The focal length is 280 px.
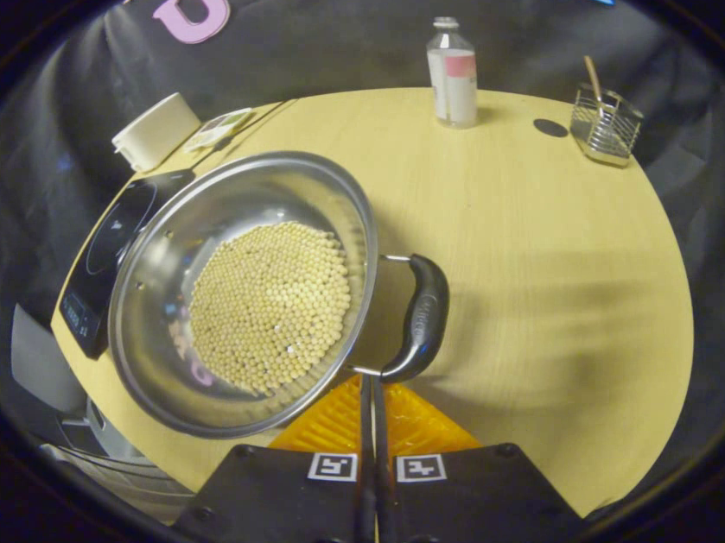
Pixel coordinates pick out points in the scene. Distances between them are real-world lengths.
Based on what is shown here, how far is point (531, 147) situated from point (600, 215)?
0.478 ft

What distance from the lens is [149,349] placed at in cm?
20.7

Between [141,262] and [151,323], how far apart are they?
0.075 m

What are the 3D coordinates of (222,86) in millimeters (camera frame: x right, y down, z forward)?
(-366, -526, 484)

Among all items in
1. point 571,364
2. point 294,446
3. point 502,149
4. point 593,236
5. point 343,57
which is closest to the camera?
point 294,446

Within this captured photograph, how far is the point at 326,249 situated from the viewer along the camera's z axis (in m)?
0.247

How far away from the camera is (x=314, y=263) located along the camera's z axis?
24.6 centimetres

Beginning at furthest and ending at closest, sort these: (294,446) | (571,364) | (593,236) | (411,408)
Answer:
(593,236)
(571,364)
(411,408)
(294,446)

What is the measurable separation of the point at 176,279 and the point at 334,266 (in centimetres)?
18.8

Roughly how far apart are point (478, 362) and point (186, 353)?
26.7 cm

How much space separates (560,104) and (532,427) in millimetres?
598

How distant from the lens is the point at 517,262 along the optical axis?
0.719ft

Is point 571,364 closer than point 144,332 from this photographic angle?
Yes

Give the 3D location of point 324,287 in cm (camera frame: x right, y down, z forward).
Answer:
(-3.2, 1.6, 23.3)

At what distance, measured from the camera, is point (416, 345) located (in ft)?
0.425

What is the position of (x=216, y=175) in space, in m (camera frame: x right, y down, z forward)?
(-0.154, -0.112, 0.244)

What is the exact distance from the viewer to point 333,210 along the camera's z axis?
0.231 meters

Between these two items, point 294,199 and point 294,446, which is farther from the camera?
point 294,199

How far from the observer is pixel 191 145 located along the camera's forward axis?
47.8 cm

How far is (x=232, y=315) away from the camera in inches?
9.53

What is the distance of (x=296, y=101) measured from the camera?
50.6cm

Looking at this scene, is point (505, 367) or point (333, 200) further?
point (333, 200)

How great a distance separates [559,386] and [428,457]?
16.4 centimetres
